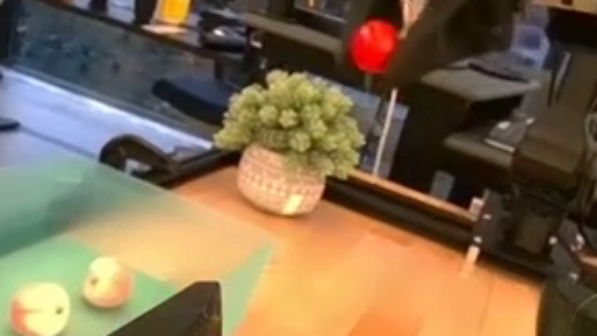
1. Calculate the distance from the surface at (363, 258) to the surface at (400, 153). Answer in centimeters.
Best guess: 51.3 centimeters.
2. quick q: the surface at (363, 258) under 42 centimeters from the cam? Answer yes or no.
No.
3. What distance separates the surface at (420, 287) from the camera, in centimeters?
Its depth is about 62.9 centimeters.
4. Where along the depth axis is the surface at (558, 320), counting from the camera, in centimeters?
The camera is 9.5 centimeters from the surface at (558, 320).
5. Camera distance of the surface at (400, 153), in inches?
Roughly 45.2 inches from the viewpoint.
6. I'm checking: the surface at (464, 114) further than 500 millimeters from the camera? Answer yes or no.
Yes.
